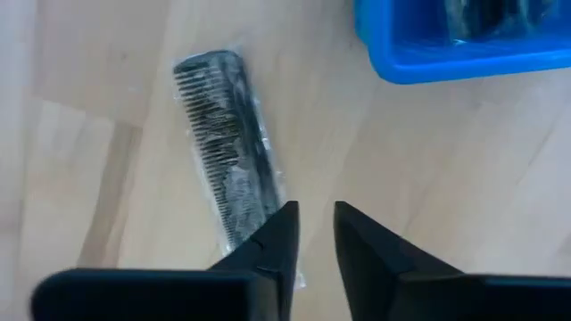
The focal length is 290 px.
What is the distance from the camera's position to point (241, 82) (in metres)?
0.126

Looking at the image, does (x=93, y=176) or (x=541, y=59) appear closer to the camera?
(x=541, y=59)

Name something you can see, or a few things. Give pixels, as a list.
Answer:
- clear wrapper (230,174)

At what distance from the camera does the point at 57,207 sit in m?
0.137

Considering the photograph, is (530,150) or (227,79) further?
(530,150)

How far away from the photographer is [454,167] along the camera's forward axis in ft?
0.478

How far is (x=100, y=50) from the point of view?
0.118 m

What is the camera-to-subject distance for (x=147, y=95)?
4.93 inches

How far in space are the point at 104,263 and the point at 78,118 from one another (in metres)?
0.075

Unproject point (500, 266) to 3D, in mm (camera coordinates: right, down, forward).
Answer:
(125, 60, 167)

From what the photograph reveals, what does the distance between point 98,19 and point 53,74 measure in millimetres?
31

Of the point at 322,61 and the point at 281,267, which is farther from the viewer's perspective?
the point at 322,61

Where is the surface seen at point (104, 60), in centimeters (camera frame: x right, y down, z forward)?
(-7.7, -4.3, 12.0)

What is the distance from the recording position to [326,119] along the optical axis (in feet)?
0.440

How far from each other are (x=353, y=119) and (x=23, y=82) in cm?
14.3

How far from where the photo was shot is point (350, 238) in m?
0.082

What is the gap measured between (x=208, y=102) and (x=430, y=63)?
0.090 metres

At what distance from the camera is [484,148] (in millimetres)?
144
